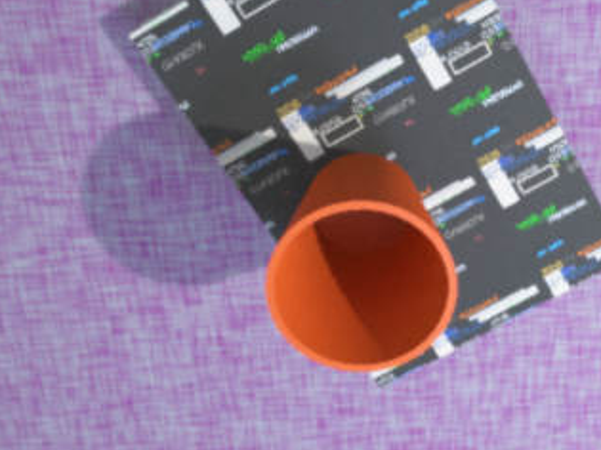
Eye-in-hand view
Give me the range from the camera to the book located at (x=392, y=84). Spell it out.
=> Forty-one centimetres
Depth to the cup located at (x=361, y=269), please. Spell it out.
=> Forty-two centimetres
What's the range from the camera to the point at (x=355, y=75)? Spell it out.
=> Forty-one centimetres
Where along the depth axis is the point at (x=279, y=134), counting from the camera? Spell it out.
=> Forty-two centimetres
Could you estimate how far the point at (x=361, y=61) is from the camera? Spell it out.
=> Forty-one centimetres
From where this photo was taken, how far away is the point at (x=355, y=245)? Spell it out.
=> Forty-three centimetres
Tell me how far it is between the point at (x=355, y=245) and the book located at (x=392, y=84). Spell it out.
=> Seven centimetres
